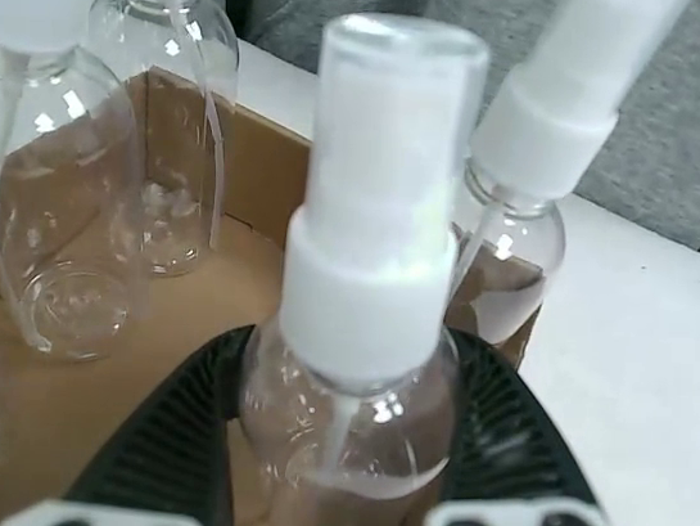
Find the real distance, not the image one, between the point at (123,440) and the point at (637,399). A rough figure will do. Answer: Straight line: 7 inches.
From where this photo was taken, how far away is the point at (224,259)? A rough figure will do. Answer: Its depth is about 8 inches.
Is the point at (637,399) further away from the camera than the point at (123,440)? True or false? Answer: True
